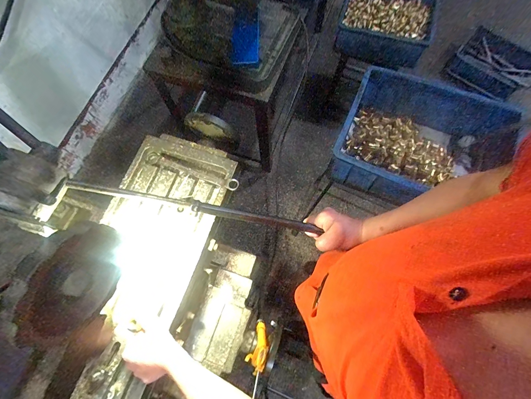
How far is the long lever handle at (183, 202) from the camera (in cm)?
40.9
